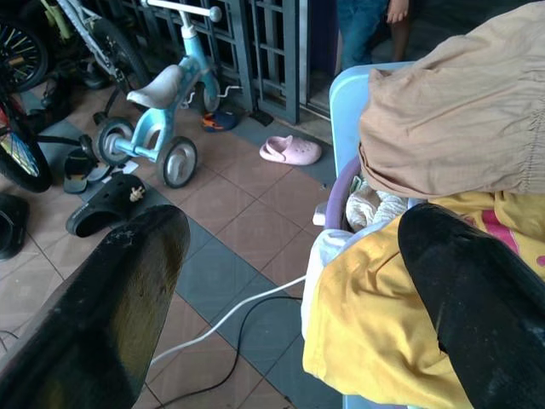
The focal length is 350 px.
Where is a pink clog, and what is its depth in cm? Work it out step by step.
Position in the image: (291, 149)
Endpoints: (262, 145), (321, 154)
Size in pixels = √((321 − 262)² + (154 − 145)²) = 60 px
Real size ≈ 20.4 cm
Distance = focal length × real size / size in pixels = 350 × 20.4 / 60 = 119.0 cm
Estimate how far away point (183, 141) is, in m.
1.09
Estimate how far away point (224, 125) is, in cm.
129.1
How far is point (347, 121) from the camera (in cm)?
42.4
